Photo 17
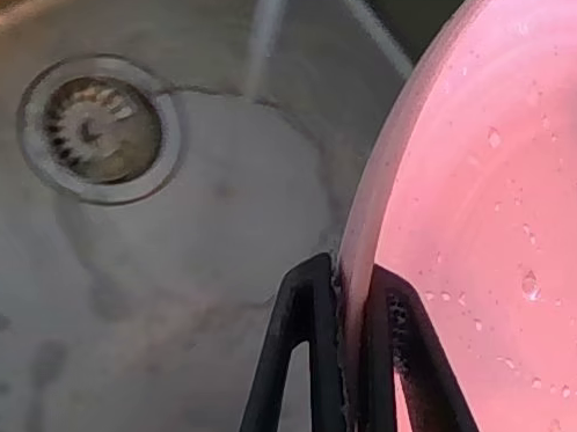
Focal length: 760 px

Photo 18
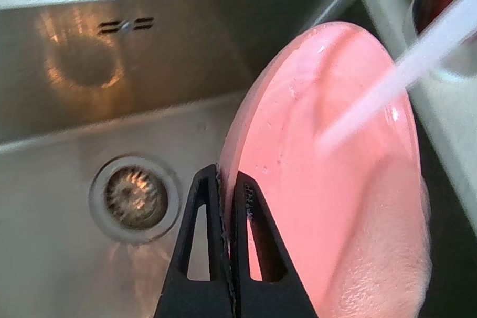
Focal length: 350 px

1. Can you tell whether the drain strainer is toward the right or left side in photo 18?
Left
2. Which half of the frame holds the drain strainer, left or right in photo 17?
Left
